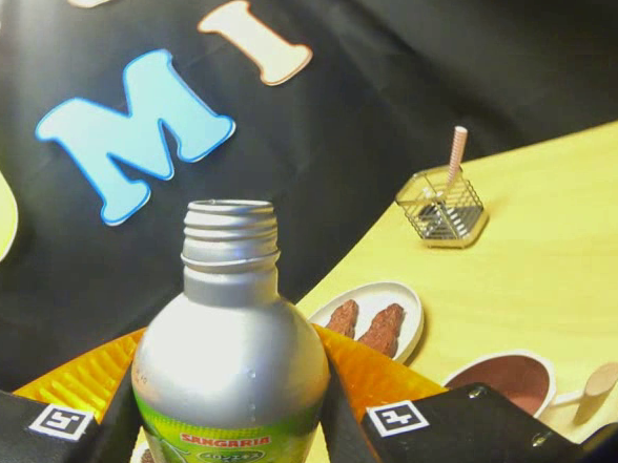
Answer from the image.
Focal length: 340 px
Prompt: Is pixel <517, 131> further back in the scene than the bottle near <227, 370>? (Y/N)
Response: Y.

Prompt: distance camera pixel <405, 342>
Response: Roughly 36.3 centimeters.

Prompt: Of the two, pixel <382, 126> and pixel <97, 259>, which one is farther back?
Response: Pixel <382, 126>.

Prompt: Is pixel <64, 377> more than 5 centimeters from where the picture was taken? (Y/N)
Response: Y.

